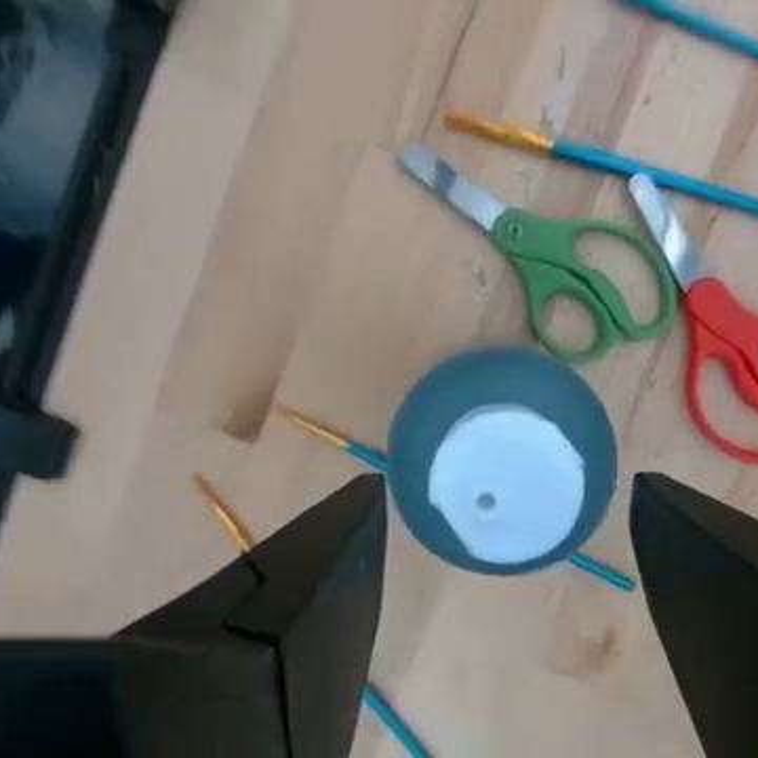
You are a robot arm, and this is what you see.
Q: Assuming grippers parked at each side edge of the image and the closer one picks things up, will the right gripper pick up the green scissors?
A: Yes.
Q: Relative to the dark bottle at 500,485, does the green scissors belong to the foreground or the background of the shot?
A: The background.
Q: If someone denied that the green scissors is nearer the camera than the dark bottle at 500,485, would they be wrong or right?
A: Right.
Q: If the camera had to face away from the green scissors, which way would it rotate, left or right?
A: Left.
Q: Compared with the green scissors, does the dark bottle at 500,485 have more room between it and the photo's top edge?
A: Yes.
